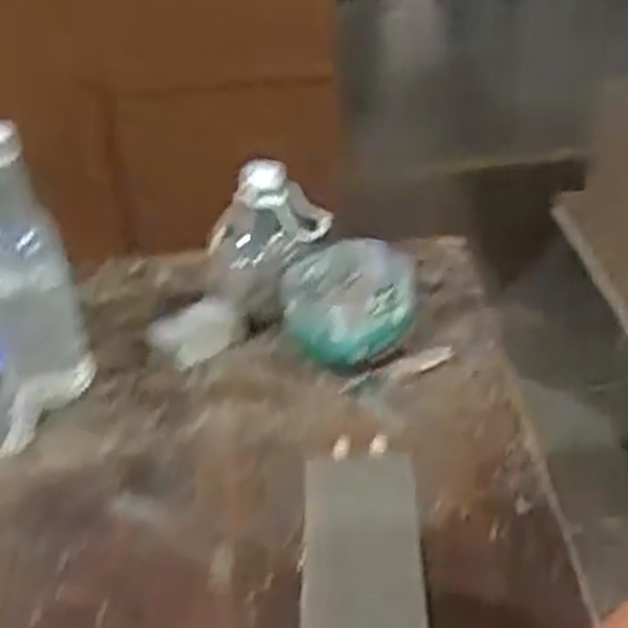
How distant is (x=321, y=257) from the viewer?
0.83 metres

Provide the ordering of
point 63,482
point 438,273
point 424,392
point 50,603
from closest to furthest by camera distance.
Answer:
point 50,603, point 63,482, point 424,392, point 438,273

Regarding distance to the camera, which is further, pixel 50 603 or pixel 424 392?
pixel 424 392

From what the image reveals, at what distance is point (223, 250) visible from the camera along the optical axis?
908mm

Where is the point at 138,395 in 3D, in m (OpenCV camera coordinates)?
(-0.141, 0.067, 0.832)

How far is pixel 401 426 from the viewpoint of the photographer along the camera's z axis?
76.7cm

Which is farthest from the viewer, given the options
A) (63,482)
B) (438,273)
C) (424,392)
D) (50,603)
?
(438,273)

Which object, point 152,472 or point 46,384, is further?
point 46,384

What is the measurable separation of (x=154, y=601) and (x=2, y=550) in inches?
4.30

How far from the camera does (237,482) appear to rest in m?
0.72

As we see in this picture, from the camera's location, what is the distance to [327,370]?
0.82 m

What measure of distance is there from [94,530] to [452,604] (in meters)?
0.25

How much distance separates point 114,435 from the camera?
78.4cm

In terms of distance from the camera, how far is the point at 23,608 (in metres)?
0.62

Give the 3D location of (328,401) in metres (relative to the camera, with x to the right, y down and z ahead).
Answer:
(0.012, 0.068, 0.786)

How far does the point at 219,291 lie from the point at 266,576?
0.32 metres

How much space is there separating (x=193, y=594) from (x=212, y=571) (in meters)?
0.02

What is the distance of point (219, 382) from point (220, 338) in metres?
0.05

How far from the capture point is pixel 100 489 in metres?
0.71

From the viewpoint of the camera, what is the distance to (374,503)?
1.709ft

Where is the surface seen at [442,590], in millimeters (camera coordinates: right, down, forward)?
(79, 170, 607)
